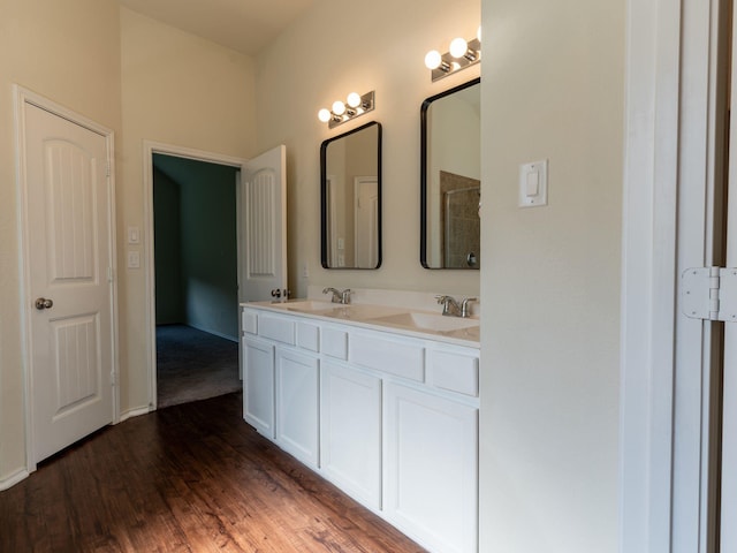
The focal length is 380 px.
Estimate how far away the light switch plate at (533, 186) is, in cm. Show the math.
Edge pixels: (533, 161), (533, 207)
Actual size ≈ 11.3 cm
Size in pixels = 207 − 161 = 46 px
Distance = focal length × actual size / size in pixels = 380 × 11.3 / 46 = 93.3 cm
